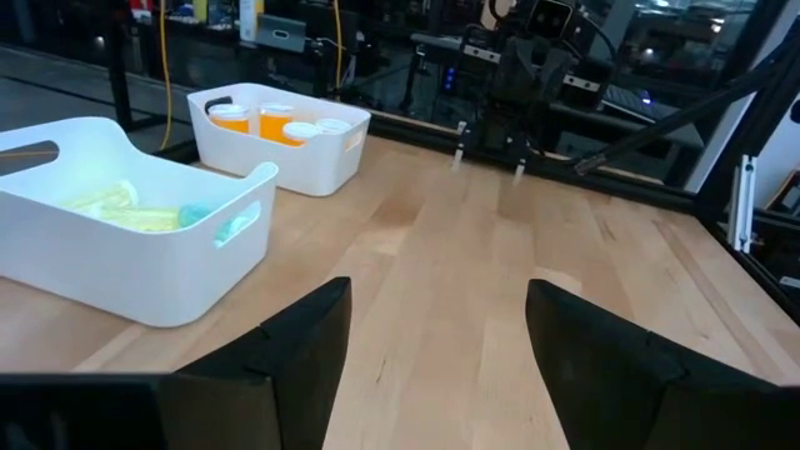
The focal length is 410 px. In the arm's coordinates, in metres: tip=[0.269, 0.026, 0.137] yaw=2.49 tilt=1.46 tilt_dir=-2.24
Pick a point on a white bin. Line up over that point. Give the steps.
White bin: at (154, 276)
Going straight down, the gripper lands: below the image
Gap right in the image: about -0.150 m
Gap up in the image: about 0.123 m
Image right, in the arm's axes = (cos(yaw), sin(yaw)) = (cos(2.49), sin(2.49)) = (-0.795, 0.606)
Image up, in the arm's axes = (-sin(yaw), cos(yaw)) = (-0.606, -0.795)
Move = gap right * image right + gap up * image up = -0.150 * (-0.795, 0.606) + 0.123 * (-0.606, -0.795) = (0.045, -0.189) m
Goal = tip + move = (0.269, 0.026) + (0.045, -0.189) = (0.314, -0.163) m
Distance to move = sqrt(0.045^2 + (-0.189)^2) = 0.194 m
Lined up before the move (within 0.02 m)? 0.194 >= 0.02, so no
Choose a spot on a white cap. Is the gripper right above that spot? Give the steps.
White cap: at (298, 130)
Going straight down, the gripper lands: below the image
Gap right in the image: about -0.122 m
Gap up in the image: about 0.375 m
Image right, in the arm's axes = (cos(yaw), sin(yaw)) = (cos(2.49), sin(2.49)) = (-0.795, 0.606)
Image up, in the arm's axes = (-sin(yaw), cos(yaw)) = (-0.606, -0.795)
Move = gap right * image right + gap up * image up = -0.122 * (-0.795, 0.606) + 0.375 * (-0.606, -0.795) = (-0.130, -0.372) m
Goal = tip + move = (0.269, 0.026) + (-0.130, -0.372) = (0.139, -0.346) m
Distance to move = sqrt((-0.130)^2 + (-0.372)^2) = 0.394 m
Lined up (within 0.02 m)? 0.394 >= 0.02, so no
